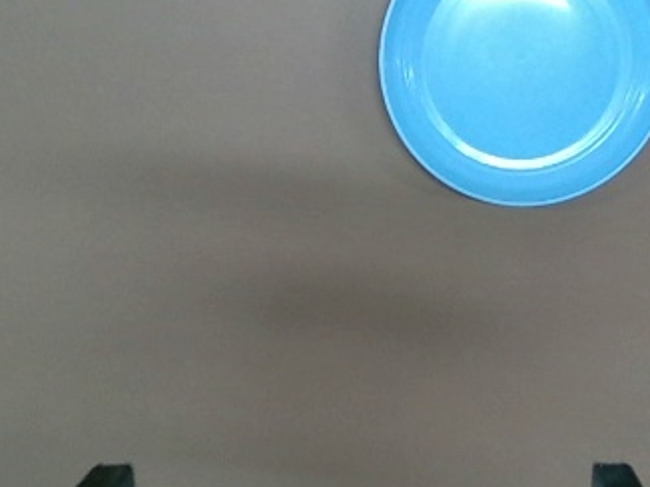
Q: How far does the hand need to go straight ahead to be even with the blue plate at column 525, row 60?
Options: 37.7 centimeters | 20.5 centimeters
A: 37.7 centimeters
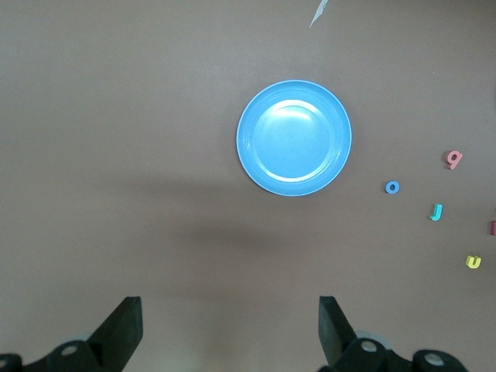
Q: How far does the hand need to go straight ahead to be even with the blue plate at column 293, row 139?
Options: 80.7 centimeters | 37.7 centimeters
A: 37.7 centimeters
